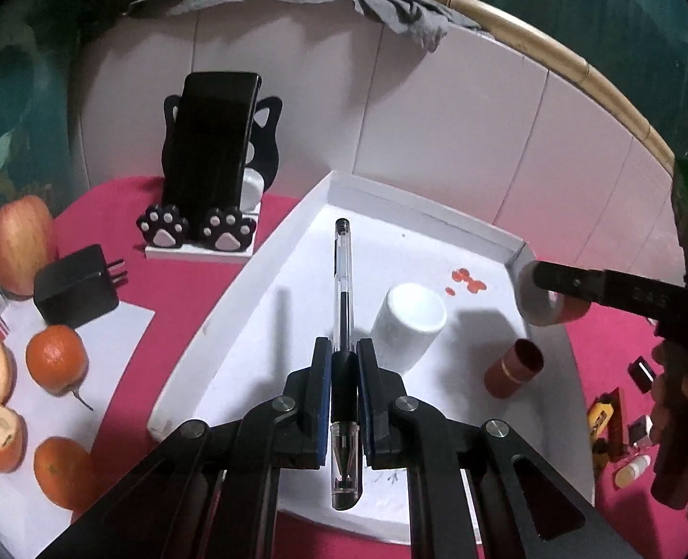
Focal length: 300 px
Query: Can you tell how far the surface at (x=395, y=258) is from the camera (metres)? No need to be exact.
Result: From where the picture was taken, the surface at (x=395, y=258) is about 0.29 m away.
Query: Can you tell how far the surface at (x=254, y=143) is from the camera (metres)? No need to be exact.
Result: From where the picture was taken, the surface at (x=254, y=143) is about 0.25 m away.
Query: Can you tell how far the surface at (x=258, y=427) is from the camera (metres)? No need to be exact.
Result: From where the picture was taken, the surface at (x=258, y=427) is about 0.07 m away.
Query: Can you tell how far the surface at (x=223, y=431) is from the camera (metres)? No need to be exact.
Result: From where the picture was taken, the surface at (x=223, y=431) is about 0.07 m away.
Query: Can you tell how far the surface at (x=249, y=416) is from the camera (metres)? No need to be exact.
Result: From where the picture was taken, the surface at (x=249, y=416) is about 0.07 m away.
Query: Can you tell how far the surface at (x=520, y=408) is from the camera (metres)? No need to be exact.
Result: From where the picture was taken, the surface at (x=520, y=408) is about 0.18 m away.
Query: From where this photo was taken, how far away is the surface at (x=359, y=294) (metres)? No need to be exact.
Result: The estimated depth of the surface at (x=359, y=294) from the camera is 0.24 m.
